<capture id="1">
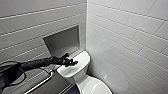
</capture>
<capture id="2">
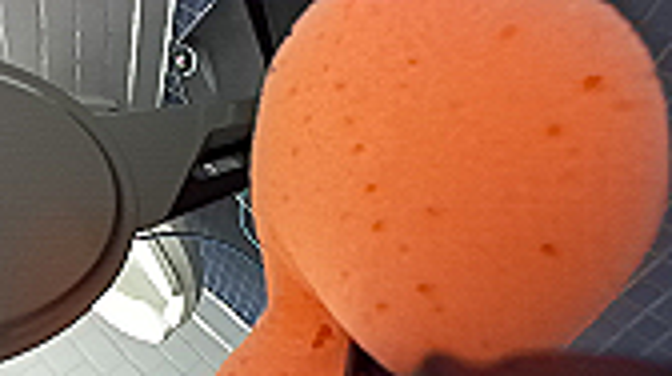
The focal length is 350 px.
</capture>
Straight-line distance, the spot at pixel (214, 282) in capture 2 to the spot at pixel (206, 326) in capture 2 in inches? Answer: 5.7 inches
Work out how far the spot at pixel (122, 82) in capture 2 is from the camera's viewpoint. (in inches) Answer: 43.9 inches
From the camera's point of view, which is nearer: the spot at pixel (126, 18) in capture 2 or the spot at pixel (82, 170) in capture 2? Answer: The spot at pixel (82, 170) in capture 2
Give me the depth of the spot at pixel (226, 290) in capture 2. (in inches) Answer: 47.1 inches
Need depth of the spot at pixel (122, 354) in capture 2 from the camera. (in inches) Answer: 42.7 inches
